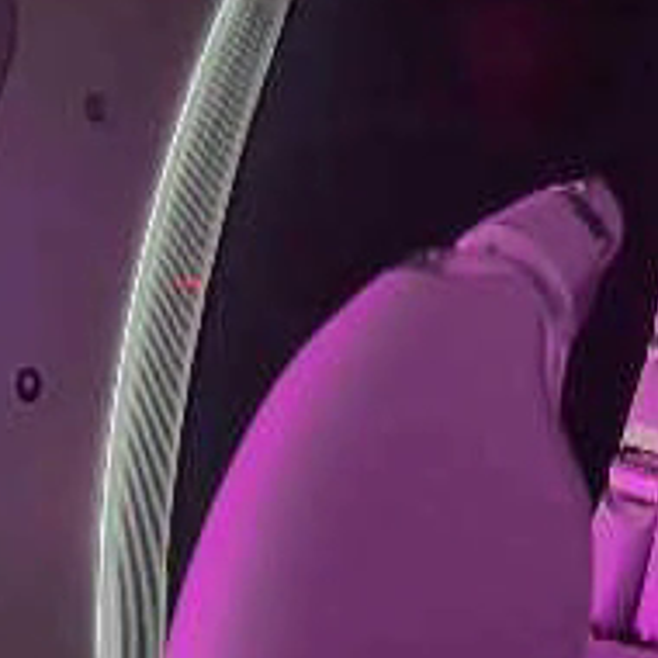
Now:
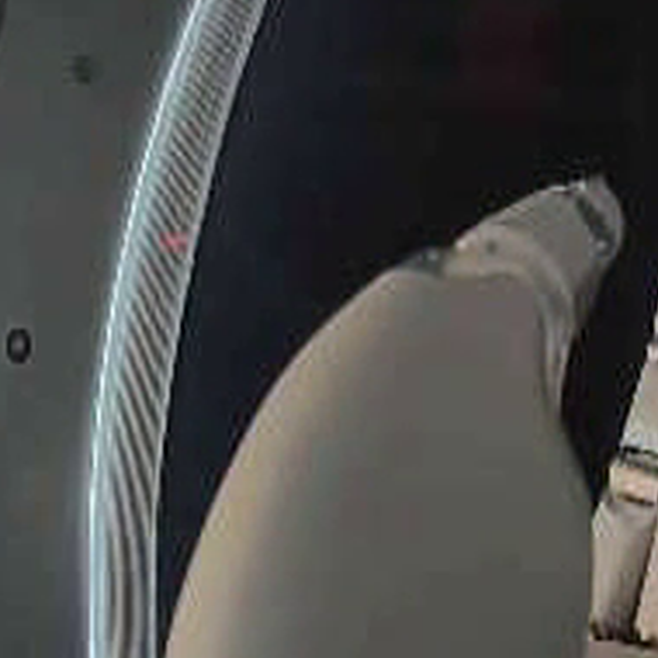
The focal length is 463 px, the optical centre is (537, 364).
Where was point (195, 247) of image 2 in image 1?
[206, 290]
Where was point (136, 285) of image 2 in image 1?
[147, 328]
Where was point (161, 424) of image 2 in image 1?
[171, 467]
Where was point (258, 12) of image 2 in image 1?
[268, 52]
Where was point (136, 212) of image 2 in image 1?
[146, 255]
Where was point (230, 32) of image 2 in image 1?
[241, 73]
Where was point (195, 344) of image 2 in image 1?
[206, 389]
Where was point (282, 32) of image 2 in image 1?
[293, 73]
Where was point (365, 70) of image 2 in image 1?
[377, 114]
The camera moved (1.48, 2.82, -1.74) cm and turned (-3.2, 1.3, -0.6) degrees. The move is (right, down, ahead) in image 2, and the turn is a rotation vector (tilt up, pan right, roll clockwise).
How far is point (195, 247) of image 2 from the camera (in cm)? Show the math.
Match in image 1: (206, 290)
Lens distortion: too large to triangulate
Estimated depth ≈ 120.7 cm
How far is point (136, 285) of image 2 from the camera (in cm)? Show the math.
Match in image 1: (147, 328)
Lens distortion: too large to triangulate
Estimated depth ≈ 105.8 cm
